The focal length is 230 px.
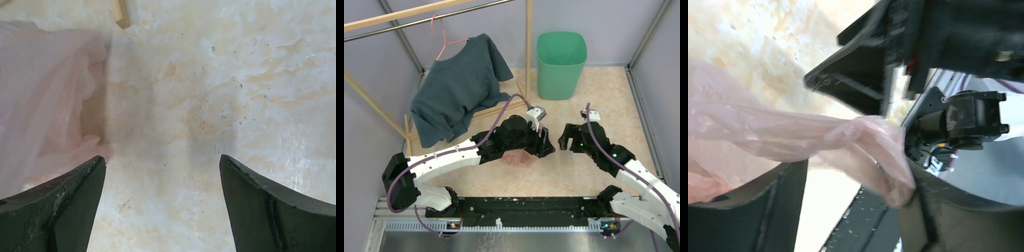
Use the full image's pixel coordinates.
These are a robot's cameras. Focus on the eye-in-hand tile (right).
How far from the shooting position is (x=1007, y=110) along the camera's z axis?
1.063 ft

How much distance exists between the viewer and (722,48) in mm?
296

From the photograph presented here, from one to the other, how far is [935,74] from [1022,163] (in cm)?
38.7

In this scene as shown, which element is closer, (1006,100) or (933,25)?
(933,25)

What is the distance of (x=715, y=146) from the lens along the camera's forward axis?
0.884ft

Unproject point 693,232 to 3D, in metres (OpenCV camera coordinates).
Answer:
(-0.033, 0.022, 0.045)

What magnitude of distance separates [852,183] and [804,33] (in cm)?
25.5

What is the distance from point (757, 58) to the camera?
1.042 ft

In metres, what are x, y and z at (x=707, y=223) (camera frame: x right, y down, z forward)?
(-0.031, 0.020, 0.046)

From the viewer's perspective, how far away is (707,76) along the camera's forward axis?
28.2 cm

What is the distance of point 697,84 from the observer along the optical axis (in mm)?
274

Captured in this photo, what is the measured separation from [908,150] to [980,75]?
27.3cm

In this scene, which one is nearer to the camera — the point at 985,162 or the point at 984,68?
the point at 984,68

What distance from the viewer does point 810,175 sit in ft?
1.10

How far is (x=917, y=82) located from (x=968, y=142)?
0.22m

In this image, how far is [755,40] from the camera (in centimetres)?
32.0

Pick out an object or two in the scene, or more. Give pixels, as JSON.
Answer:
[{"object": "trash bags", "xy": [727, 126]}]

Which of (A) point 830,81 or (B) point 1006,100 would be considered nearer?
(A) point 830,81
